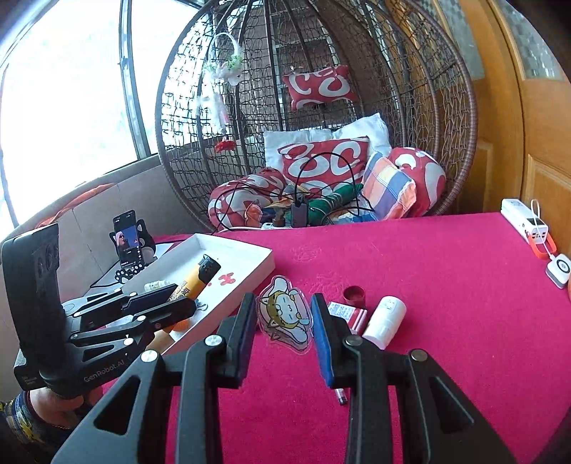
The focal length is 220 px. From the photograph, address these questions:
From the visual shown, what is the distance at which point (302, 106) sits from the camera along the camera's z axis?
89.1cm

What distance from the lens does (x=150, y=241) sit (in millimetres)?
512

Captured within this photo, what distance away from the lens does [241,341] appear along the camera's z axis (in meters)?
0.080

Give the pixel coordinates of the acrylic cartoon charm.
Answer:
[286,314]

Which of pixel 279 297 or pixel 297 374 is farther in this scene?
pixel 297 374

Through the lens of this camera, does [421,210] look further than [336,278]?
Yes

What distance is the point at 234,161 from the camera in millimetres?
894

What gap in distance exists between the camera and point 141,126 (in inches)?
28.19

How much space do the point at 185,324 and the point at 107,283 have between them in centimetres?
38.5

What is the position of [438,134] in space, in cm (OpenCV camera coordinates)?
(49.4, -34.1, 50.9)

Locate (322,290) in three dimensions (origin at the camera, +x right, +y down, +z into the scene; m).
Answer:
(0.061, 0.075, 0.330)

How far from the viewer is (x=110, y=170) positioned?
0.698m

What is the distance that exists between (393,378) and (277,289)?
0.258 ft

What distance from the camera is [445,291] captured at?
249 mm

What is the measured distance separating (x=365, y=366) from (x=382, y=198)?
524 millimetres

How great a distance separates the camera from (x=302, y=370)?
220 mm

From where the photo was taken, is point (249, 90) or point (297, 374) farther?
point (249, 90)

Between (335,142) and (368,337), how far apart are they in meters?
0.820
